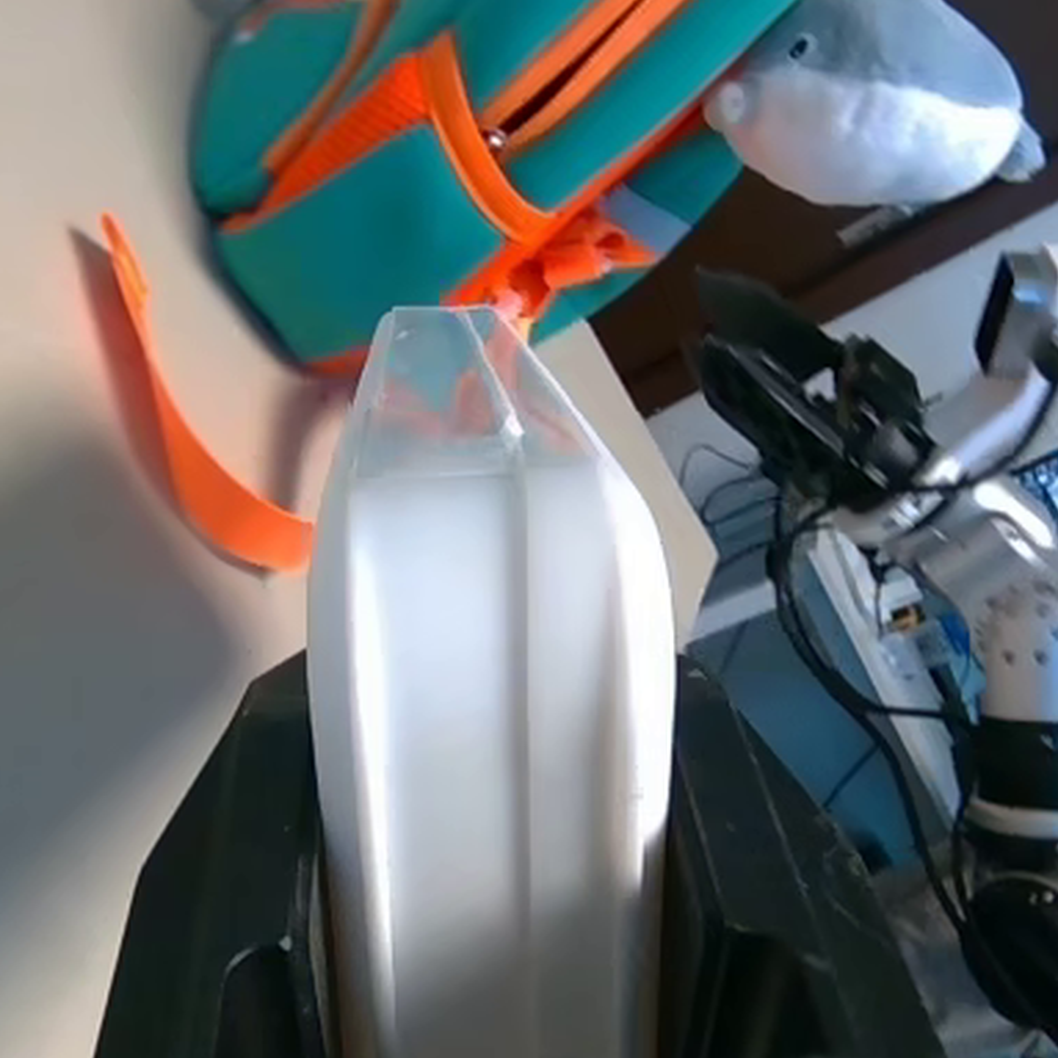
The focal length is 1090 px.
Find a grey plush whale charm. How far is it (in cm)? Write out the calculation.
Pixel: (871, 100)
Opposite edges: (783, 17), (960, 195)
Size in pixels = √((960 - 783)² + (195 - 17)²) = 251 px
Real size ≈ 7.8 cm
Depth = focal length · real size / size in pixels = 1090 · 7.8 / 251 = 33.9 cm
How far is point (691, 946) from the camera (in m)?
0.081
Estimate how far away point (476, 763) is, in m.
0.085
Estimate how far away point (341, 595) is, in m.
0.084
